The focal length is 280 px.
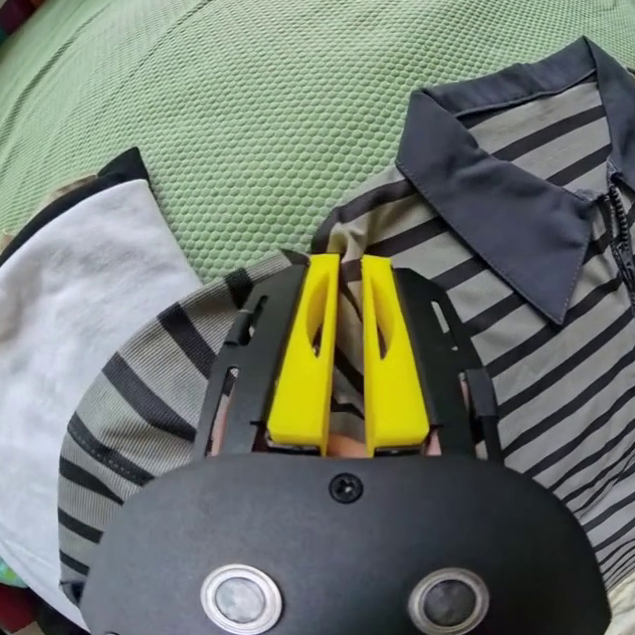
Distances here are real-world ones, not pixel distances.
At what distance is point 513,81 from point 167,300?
31.0 centimetres

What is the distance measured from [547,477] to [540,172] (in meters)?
0.27

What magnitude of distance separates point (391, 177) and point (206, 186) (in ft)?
0.46

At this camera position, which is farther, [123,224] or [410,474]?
[123,224]

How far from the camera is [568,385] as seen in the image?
0.572ft

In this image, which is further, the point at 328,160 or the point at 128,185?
the point at 328,160

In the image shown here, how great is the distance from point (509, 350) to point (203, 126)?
302 millimetres

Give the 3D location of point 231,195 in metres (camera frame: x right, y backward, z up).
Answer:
(-0.065, -0.191, 0.087)

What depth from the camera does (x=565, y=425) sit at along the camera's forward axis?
17.7 cm

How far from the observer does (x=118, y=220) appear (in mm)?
138

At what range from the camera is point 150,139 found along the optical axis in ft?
0.65

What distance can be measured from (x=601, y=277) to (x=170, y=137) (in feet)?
1.28

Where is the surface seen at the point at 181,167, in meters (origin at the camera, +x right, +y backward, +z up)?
(-0.115, -0.195, 0.117)

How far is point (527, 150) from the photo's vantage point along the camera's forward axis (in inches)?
6.00

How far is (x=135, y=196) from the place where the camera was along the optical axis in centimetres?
14.7

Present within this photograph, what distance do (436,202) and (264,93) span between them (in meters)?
0.16

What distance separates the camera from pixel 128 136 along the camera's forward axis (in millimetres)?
201

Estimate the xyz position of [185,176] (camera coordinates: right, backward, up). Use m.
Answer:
(-0.109, -0.195, 0.108)

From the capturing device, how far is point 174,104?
0.19 metres

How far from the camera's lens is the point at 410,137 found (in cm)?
16.0

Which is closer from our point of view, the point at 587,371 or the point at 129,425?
the point at 129,425
